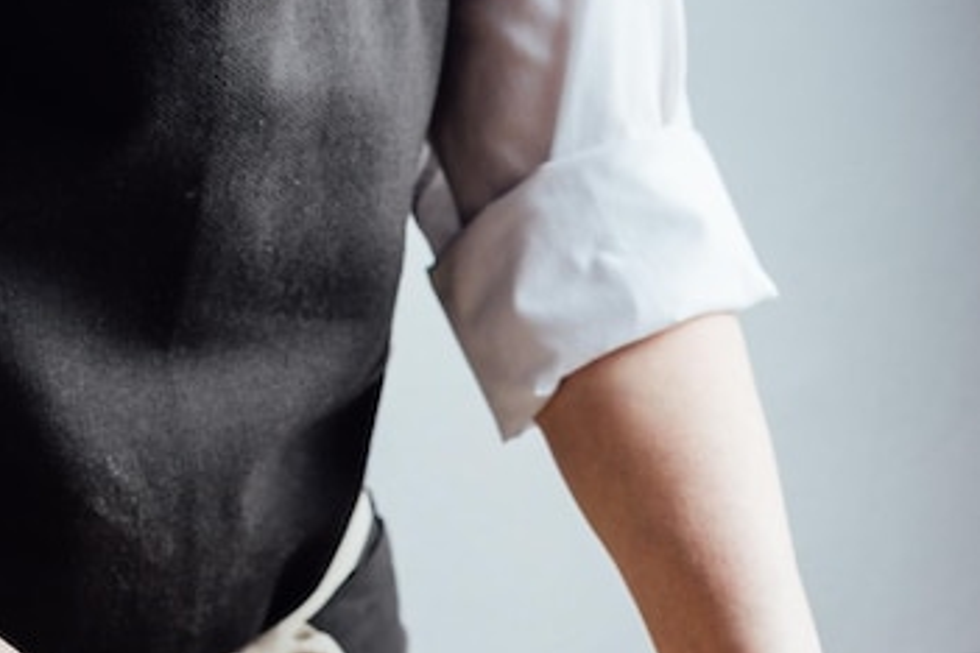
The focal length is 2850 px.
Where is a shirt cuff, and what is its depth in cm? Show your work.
Pixel: (593, 263)
Opposite edges: (459, 341), (724, 191)
Size in the image = sqrt((724 - 459)^2 + (341 - 191)^2) = 305 px
True size: about 12.9 cm
Depth = focal length * true size / size in the image = 2850 * 12.9 / 305 = 120.5 cm
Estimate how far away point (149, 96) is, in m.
1.119
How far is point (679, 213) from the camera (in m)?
1.201
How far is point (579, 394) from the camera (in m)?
1.219
